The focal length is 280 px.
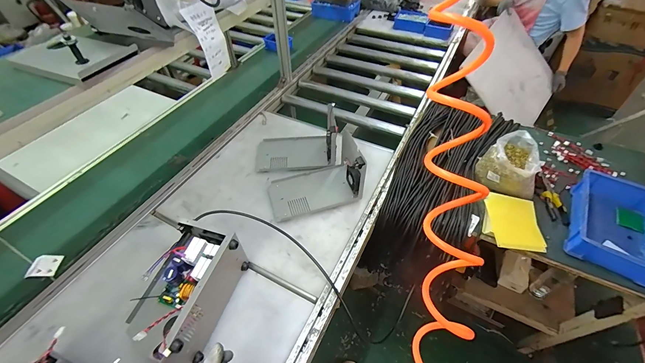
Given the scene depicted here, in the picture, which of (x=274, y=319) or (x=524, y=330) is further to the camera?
(x=524, y=330)

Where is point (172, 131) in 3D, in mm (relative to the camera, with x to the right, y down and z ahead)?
(-613, -206, 1161)

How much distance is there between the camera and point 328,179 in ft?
3.14

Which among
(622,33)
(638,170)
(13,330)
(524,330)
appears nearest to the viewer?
(13,330)

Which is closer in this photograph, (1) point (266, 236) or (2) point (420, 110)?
(1) point (266, 236)

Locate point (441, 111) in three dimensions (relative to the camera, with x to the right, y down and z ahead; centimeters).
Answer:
(48.0, -28.0, 114.4)

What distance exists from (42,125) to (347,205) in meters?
0.75

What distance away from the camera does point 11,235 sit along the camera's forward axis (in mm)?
820

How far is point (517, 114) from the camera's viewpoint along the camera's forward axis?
1.58 m

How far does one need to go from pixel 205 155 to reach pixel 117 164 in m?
0.30

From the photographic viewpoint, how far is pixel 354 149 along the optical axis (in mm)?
840

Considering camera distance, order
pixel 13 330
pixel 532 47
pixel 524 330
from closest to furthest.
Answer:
pixel 13 330 < pixel 524 330 < pixel 532 47

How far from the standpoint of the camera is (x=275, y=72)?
1396 millimetres

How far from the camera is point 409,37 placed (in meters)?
1.67

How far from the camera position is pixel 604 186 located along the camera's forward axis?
0.87 metres

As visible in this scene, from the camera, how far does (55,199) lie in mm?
897

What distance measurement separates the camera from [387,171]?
38.97 inches

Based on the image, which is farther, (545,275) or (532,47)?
(532,47)

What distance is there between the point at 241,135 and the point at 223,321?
0.68 metres

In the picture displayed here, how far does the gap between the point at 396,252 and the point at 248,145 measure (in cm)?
65.3

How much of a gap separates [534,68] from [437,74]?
0.75 m

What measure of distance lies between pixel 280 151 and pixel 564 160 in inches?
39.98

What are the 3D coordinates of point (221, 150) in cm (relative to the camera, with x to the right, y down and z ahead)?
(-37.9, -11.6, 106.8)
